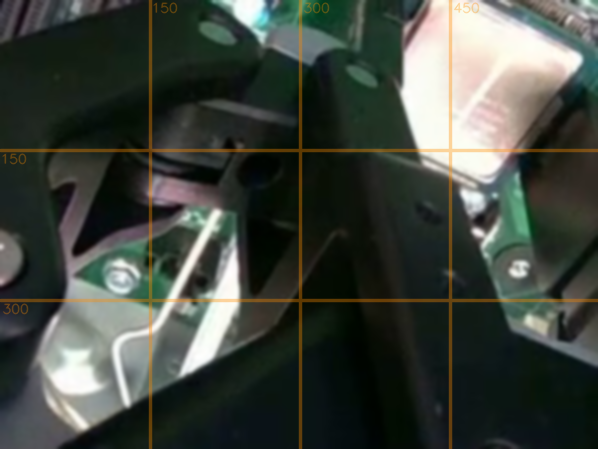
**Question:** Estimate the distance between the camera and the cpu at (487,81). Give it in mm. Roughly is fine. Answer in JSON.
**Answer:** {"result_mm": 148}

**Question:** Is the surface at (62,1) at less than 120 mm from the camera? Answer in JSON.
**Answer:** {"result": false}

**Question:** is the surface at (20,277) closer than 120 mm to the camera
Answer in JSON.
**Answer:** {"result": true}

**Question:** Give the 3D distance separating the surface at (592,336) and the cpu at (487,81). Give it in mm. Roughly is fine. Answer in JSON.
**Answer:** {"result_mm": 52}

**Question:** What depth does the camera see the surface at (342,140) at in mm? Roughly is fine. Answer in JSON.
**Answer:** {"result_mm": 99}

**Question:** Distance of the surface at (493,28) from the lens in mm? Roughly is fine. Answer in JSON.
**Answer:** {"result_mm": 142}

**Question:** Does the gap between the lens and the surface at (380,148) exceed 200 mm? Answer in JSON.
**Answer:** {"result": false}

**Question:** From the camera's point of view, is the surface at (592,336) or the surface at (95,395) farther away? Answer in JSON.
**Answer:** {"result": "surface at (95,395)"}

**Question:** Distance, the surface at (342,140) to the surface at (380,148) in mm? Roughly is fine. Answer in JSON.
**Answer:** {"result_mm": 5}

